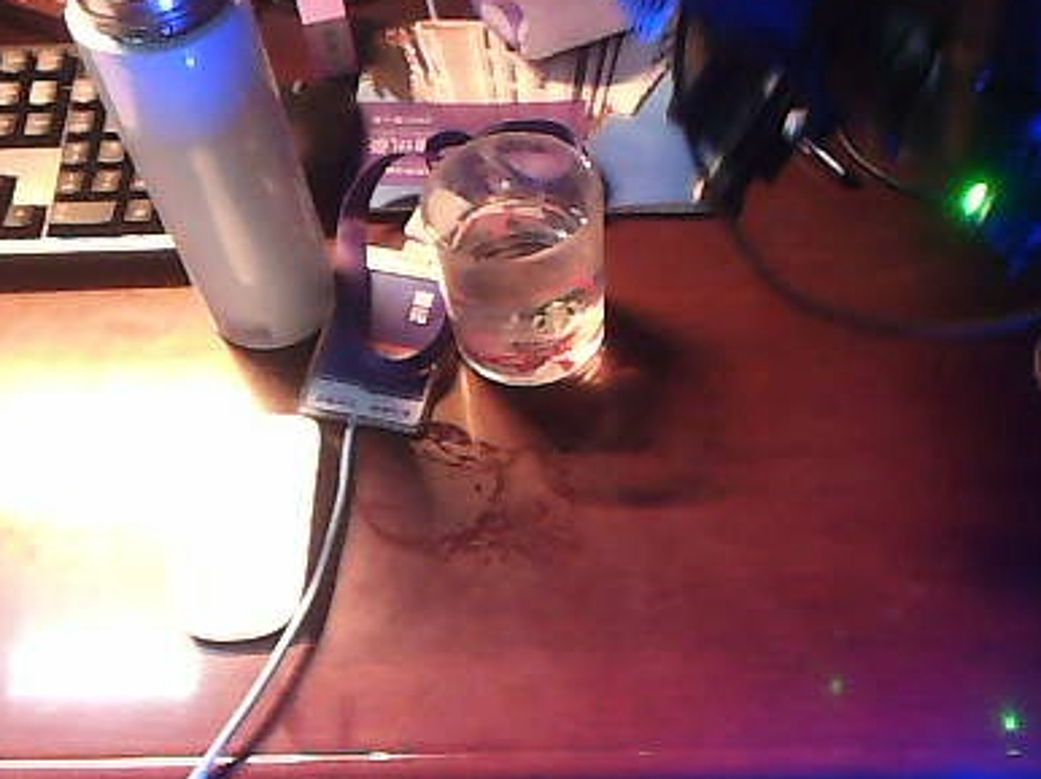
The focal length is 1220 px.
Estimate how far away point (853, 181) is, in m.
0.650
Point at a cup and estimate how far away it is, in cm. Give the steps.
Position in the image: (516, 195)
Edge pixels: (513, 130), (513, 384)
Span in the image = 384 − 130 = 254 px
Physical span ≈ 11.5 cm
Distance from the camera = focal length × physical span / span in the image = 1220 × 11.5 / 254 = 55.2 cm
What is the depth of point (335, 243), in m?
0.622
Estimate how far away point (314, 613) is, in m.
0.517
